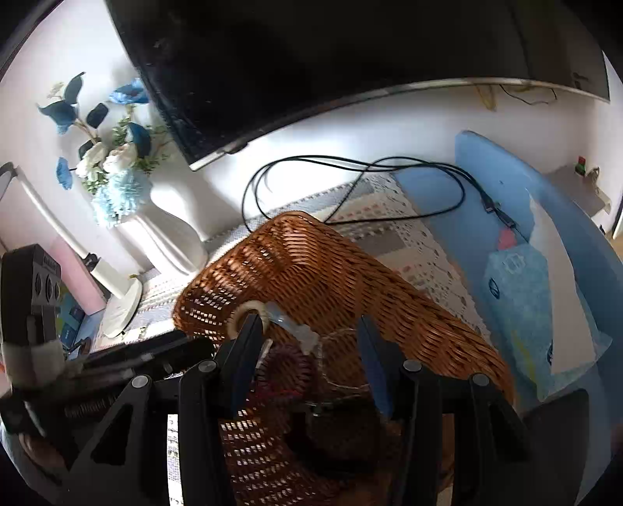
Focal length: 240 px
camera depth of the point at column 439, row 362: 135 mm
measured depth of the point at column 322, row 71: 187 mm
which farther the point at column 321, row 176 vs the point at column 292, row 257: The point at column 321, row 176
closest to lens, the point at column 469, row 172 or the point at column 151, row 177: The point at column 469, row 172
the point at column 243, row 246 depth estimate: 267 mm
